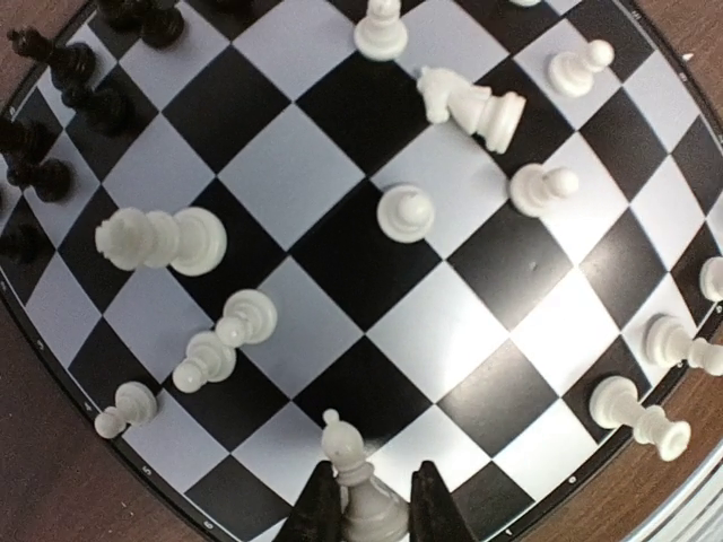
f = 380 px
Operator: Seen from the camera, which is farther off, the surface at (138, 403) or the surface at (80, 460)?
Robot: surface at (80, 460)
Operator: Report the depth value at the surface at (278, 466). Report lengths in cm. Leave out the unit.
Robot: 11.5
Operator: Please tell me the depth of the surface at (653, 262) as seen from the camera. Report lengths in cm. Leave out the unit.
Robot: 11.1
Operator: From where this photo was taken, how far away is the surface at (304, 470) (cm)? Leave out the unit.
Robot: 11.5
